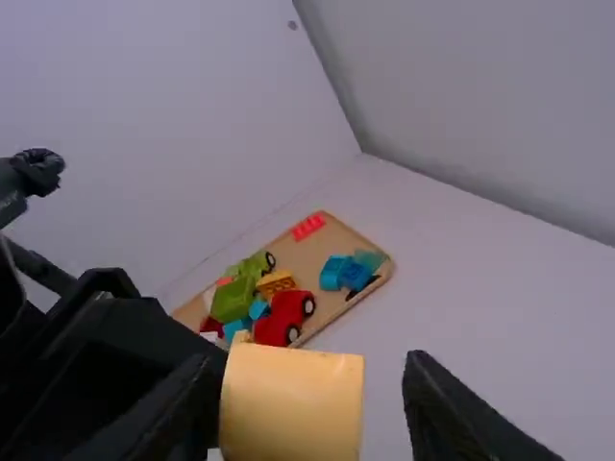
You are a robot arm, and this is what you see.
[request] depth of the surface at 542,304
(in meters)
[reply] 0.39
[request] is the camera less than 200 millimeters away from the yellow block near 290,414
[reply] yes
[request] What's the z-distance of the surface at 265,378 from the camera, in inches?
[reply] 3
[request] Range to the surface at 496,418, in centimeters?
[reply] 6
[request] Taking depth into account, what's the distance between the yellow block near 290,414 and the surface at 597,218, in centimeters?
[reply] 49
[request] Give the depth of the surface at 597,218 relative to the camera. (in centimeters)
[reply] 43
